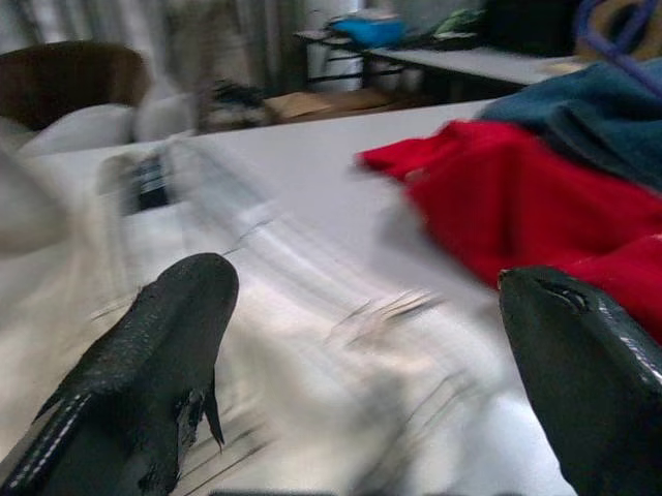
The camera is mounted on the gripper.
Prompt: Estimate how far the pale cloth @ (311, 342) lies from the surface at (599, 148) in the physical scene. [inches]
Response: 10.7

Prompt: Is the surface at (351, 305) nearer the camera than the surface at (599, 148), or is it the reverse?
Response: surface at (351, 305)

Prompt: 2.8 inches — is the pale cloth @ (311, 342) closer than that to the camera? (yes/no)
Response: No.

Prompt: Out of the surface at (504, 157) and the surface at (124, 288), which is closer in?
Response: surface at (124, 288)

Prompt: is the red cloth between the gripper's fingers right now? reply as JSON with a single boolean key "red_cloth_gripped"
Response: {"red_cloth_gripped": false}

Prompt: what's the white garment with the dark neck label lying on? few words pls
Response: on the white table

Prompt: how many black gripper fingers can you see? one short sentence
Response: Two black gripper fingers are visible.

